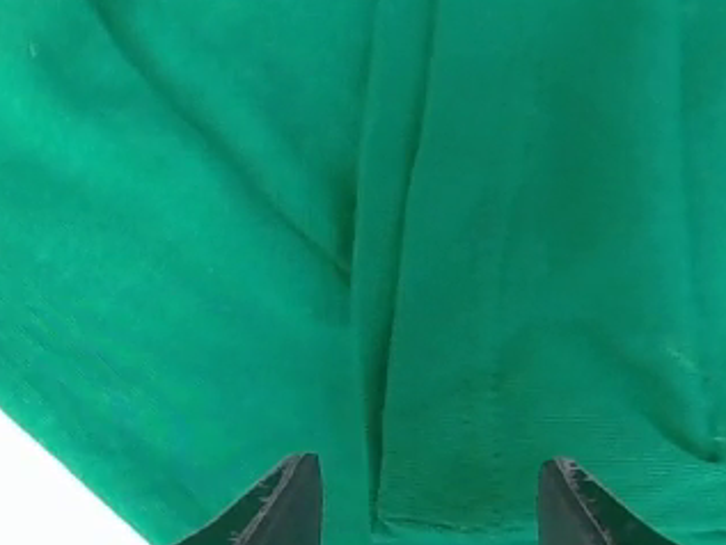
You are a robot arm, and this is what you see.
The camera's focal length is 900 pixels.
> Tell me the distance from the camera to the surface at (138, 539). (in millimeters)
about 183 mm
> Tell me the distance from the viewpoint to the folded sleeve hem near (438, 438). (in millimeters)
about 177 mm
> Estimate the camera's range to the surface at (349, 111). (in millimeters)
about 174 mm
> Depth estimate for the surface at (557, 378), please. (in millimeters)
about 176 mm
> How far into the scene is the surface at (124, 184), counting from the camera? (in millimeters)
about 172 mm
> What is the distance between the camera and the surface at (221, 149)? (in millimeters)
about 173 mm
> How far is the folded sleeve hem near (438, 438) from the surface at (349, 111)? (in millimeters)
about 66 mm
